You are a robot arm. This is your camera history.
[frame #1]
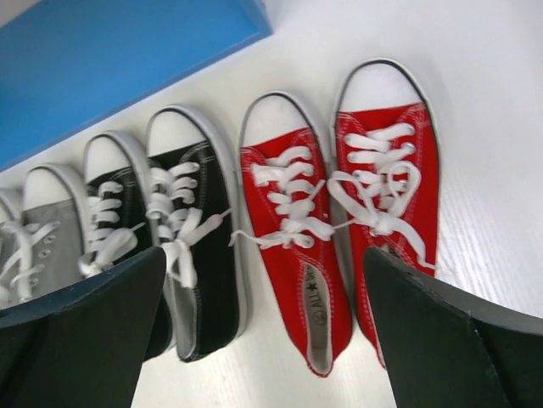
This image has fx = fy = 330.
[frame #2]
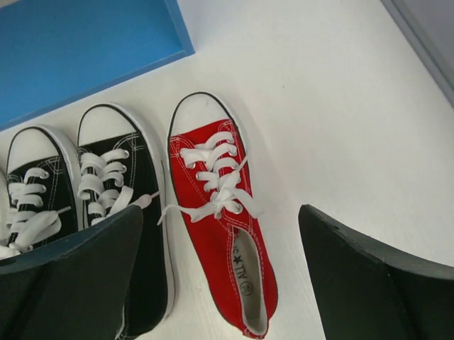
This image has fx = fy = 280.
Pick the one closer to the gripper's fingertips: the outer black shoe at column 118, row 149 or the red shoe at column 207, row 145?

the red shoe

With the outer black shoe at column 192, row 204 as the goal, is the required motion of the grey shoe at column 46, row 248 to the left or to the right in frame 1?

right

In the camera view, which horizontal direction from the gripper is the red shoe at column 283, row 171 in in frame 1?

right

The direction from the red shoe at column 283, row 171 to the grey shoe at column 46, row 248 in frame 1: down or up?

down

